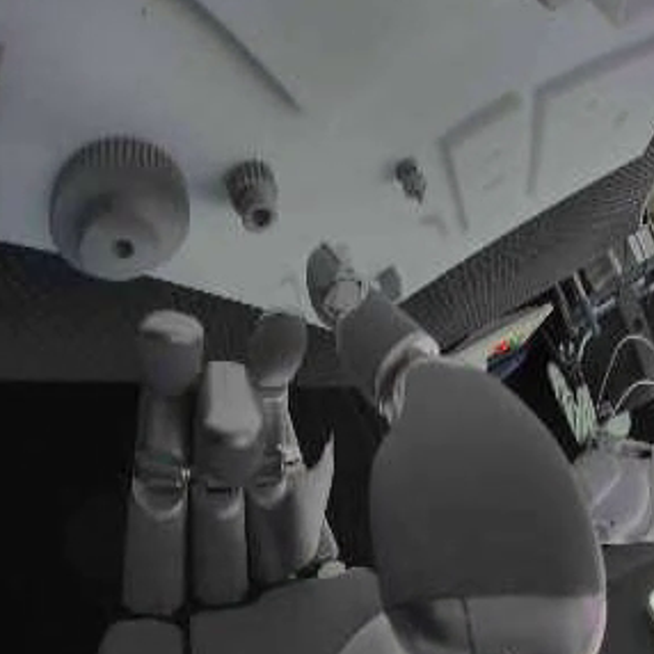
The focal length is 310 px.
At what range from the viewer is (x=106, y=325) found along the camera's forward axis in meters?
0.18

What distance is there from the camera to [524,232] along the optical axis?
301mm

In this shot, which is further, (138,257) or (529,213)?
(529,213)

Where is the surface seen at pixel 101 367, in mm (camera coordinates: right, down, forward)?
(-184, 19, 213)

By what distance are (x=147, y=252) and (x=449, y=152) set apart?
0.16 meters

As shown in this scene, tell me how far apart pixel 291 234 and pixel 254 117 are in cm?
7.4

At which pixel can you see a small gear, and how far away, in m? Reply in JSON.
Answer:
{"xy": [254, 188], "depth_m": 0.133}

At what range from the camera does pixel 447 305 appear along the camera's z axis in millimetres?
419

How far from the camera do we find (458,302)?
428 mm

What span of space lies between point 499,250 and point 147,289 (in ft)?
1.14

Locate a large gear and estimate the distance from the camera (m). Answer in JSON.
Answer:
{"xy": [120, 206], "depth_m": 0.102}

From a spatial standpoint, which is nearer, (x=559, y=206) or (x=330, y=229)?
(x=330, y=229)

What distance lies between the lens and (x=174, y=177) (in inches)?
4.50

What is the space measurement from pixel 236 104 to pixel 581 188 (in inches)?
12.82

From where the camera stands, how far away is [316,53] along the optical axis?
95 millimetres

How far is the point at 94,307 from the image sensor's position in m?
0.16

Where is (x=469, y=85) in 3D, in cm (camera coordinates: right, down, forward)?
(6.9, -10.0, 13.1)

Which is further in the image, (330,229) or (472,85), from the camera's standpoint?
(330,229)

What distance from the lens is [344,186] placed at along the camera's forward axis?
0.553 ft
